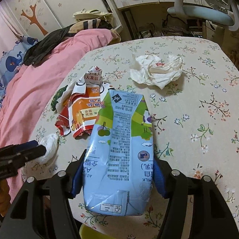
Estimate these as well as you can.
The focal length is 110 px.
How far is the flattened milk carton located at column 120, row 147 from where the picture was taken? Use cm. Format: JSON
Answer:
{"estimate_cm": 10.0}
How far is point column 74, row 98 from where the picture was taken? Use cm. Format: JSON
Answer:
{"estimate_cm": 19.6}
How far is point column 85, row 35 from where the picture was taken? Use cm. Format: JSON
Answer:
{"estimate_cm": 50.3}
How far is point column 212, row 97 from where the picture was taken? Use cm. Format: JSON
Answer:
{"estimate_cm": 13.2}
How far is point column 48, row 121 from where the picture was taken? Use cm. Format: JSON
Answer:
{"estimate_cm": 23.2}
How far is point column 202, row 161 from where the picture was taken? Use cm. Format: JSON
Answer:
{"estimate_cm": 9.6}
